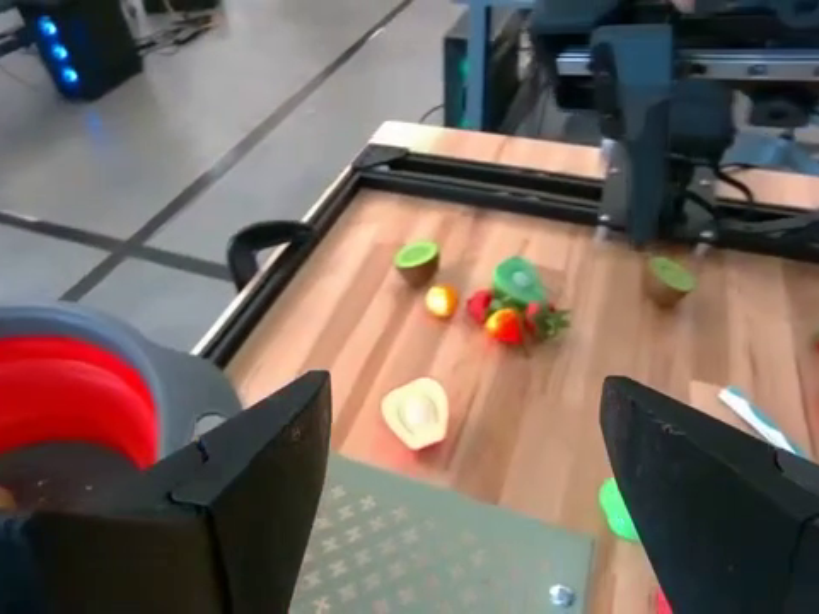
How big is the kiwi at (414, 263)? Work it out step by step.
Actual size ~ 4.4 cm
Edge pixels: (394, 263), (437, 263)
Size in the image = 437 - 394 = 43 px
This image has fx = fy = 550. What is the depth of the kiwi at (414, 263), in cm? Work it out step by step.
Depth = focal length * actual size / size in the image = 550 * 4.4 / 43 = 56.3 cm
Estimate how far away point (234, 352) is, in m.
0.532
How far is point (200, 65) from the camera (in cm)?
347.8
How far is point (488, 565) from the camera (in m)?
0.237
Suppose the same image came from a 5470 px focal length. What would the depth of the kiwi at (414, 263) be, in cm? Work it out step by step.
Depth = focal length * actual size / size in the image = 5470 * 4.4 / 43 = 559.7 cm
